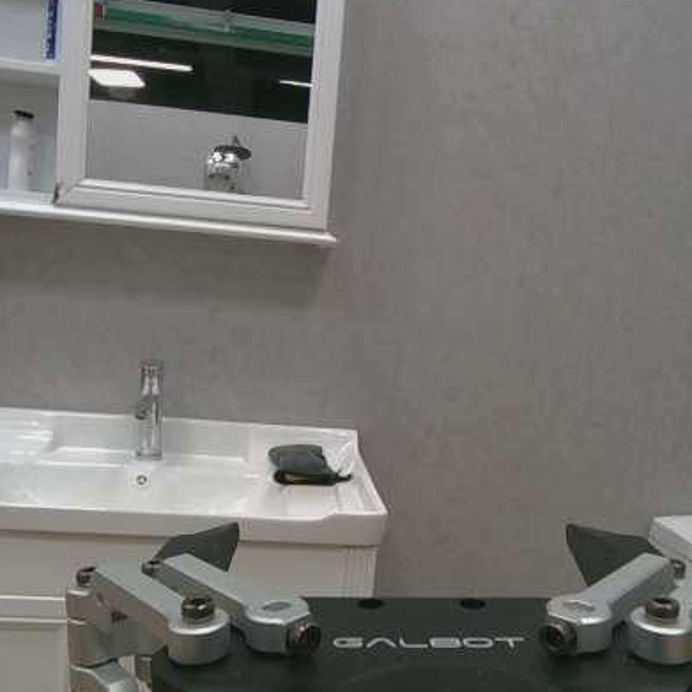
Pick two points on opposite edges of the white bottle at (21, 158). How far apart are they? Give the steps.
Physical size ~ 13.0 cm
Opposite edges: (21, 110), (21, 190)
Size in pixels = 190 - 110 = 80 px
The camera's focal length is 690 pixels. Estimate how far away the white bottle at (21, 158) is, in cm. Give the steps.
Distance = focal length * physical size / size in pixels = 690 * 13.0 / 80 = 112.1 cm
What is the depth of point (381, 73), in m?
1.217
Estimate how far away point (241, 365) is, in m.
1.273
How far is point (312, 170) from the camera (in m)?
1.157
